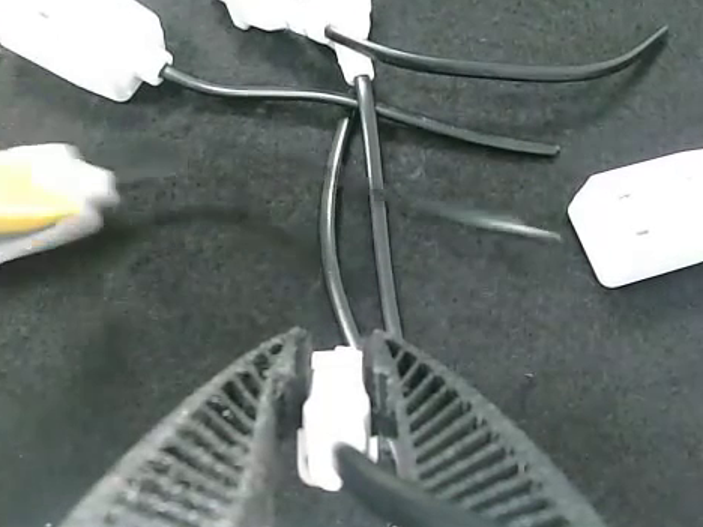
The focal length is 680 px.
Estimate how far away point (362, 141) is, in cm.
21.9
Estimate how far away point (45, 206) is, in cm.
15.9
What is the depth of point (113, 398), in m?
0.19
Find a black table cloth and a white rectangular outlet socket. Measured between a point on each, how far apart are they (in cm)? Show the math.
Black table cloth: at (694, 422), depth ≈ 18.7 cm
White rectangular outlet socket: at (672, 213), depth ≈ 19.0 cm
Gap across the image ≈ 5.7 cm
Depth gap = 19.0 − 18.7 = 0.3 cm
Straight-line distance = √(gap across the image² + depth gap²) = √(5.7² + 0.3²) = 5.7 cm
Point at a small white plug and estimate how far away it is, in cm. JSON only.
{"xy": [334, 416], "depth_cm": 11.8}
